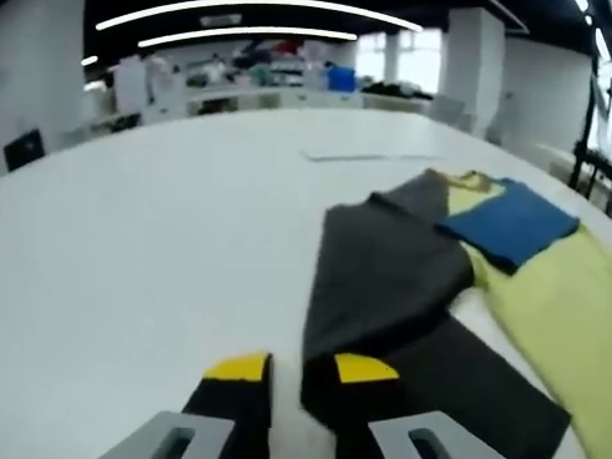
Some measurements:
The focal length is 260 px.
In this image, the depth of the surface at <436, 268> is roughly 17 cm.
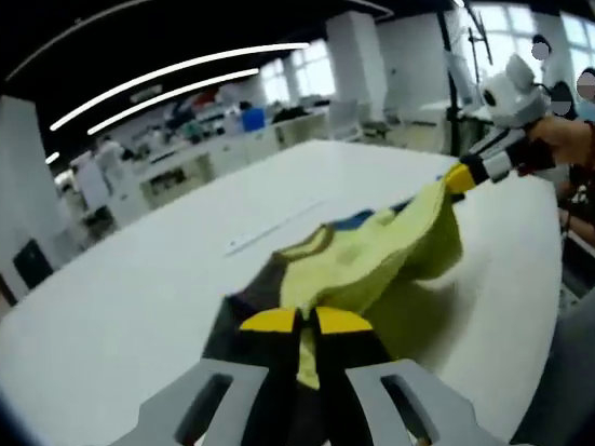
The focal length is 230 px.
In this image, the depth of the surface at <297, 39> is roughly 439 cm.
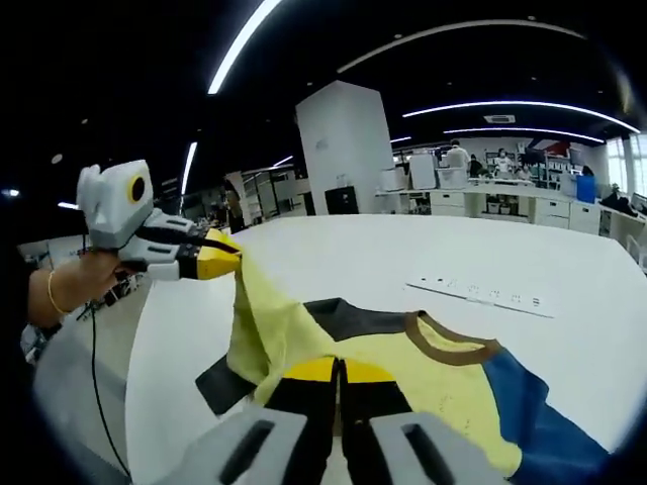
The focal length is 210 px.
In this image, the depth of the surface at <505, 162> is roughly 351 cm.
